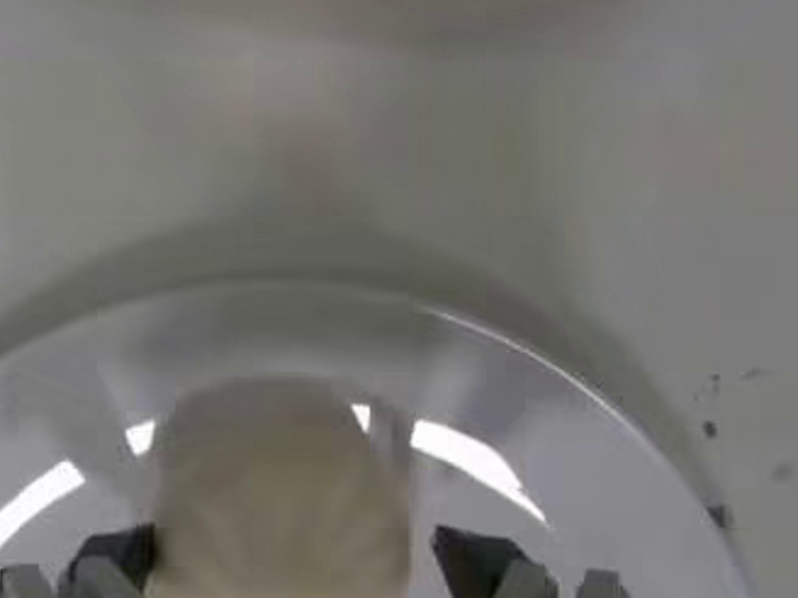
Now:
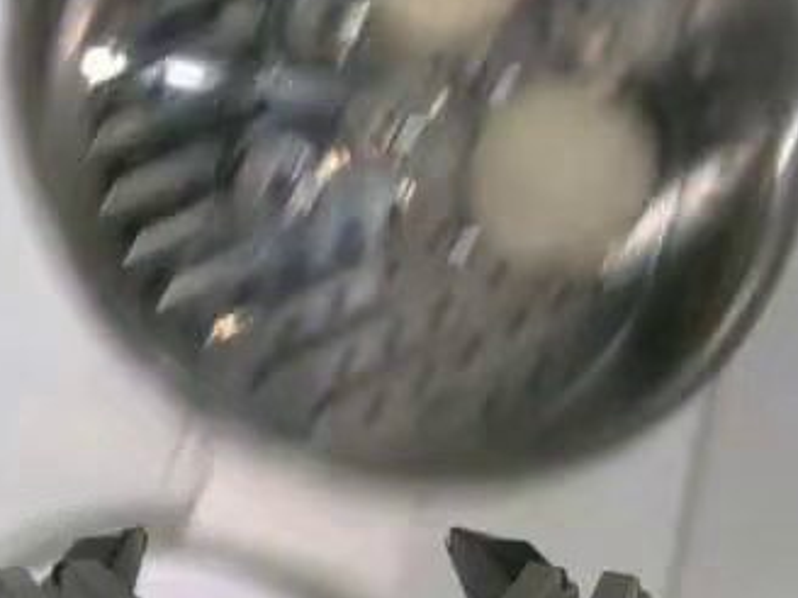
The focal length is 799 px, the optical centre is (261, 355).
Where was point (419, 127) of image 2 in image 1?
out of view
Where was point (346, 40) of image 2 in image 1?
out of view
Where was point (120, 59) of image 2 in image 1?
out of view
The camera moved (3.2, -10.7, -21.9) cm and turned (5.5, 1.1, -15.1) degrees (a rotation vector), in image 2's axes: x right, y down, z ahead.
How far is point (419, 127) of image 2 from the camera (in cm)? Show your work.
Same point in image 1: out of view, so can't triangulate
Estimated depth: about 34.5 cm
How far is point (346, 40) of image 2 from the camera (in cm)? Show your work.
Same point in image 1: out of view, so can't triangulate
Estimated depth: about 34.5 cm
